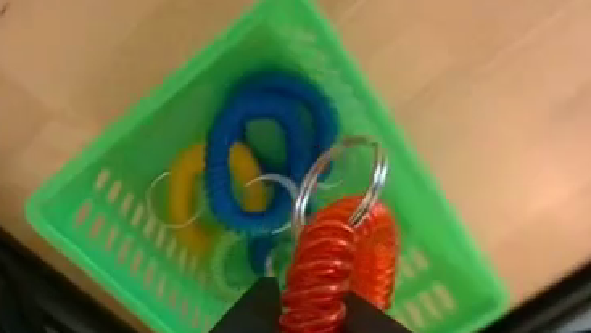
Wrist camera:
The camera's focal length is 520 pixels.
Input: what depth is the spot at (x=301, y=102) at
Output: Estimated at 209 millimetres.
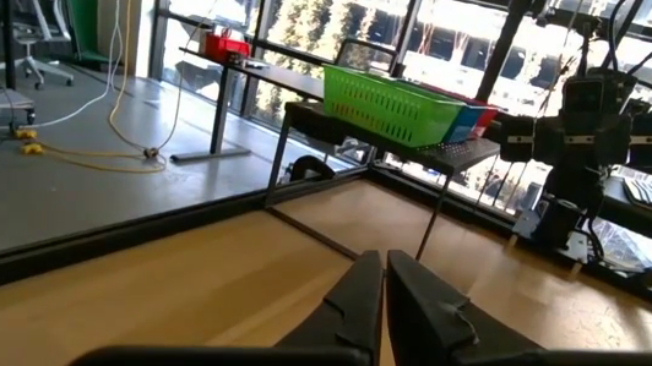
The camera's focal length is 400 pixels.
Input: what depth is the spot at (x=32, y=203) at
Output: Estimated at 1965 millimetres.
